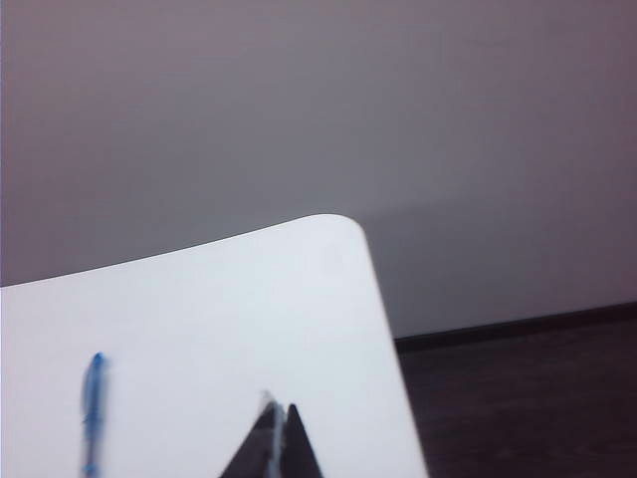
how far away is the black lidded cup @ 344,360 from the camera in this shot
No black lidded cup in view, so I can't say.
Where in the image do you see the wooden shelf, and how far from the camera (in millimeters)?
I can't tell, because I don't see any wooden shelf.
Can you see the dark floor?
Yes.
